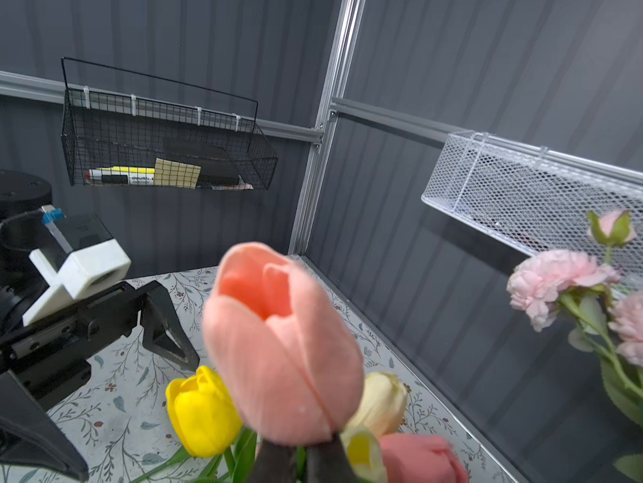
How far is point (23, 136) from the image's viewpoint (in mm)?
440

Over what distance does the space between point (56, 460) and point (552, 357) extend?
1.977 ft

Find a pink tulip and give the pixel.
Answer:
(280, 346)

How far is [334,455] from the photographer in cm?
6.2

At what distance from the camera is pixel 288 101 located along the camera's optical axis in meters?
0.706

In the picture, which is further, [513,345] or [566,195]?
[513,345]

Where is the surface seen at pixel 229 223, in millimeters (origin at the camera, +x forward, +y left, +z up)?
(763, 269, 50)

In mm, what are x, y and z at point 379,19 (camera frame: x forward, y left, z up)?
(640, -134, 487)

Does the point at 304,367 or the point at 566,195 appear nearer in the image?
the point at 304,367

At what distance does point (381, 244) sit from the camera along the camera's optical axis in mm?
695

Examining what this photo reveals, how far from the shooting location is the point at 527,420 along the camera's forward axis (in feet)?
1.597

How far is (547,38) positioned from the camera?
0.419 metres

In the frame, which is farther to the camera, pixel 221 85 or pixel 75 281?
pixel 221 85

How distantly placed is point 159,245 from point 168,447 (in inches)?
17.53

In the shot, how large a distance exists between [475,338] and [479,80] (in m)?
0.440

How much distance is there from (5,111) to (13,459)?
542mm

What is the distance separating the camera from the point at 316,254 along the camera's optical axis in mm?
908

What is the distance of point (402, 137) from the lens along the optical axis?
62.1 cm
